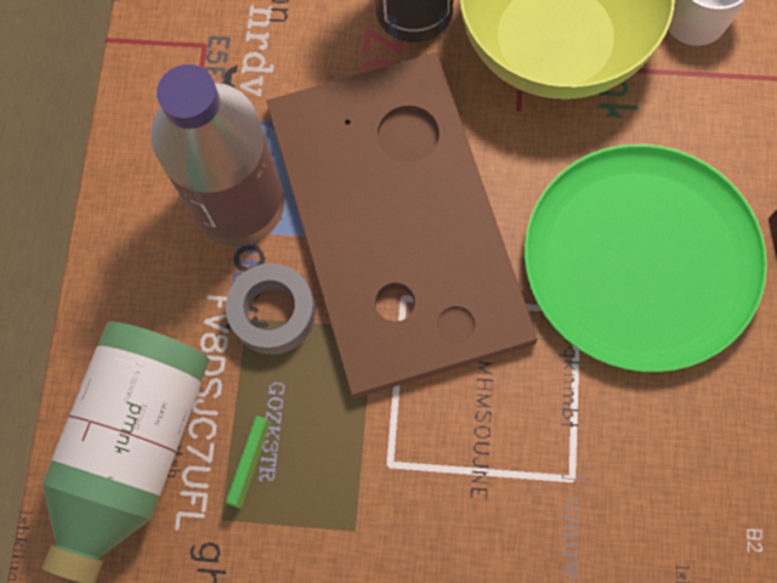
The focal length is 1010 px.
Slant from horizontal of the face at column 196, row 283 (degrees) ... 0
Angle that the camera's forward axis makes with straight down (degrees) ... 17
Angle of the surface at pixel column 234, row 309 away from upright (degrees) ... 90
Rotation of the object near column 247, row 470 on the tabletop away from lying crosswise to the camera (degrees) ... 73
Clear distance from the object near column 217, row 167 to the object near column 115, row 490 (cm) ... 7.7
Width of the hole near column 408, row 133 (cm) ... 4.0
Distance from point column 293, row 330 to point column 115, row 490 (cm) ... 13.9
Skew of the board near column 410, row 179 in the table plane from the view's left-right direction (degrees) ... 73
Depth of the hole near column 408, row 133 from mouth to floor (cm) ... 0.8
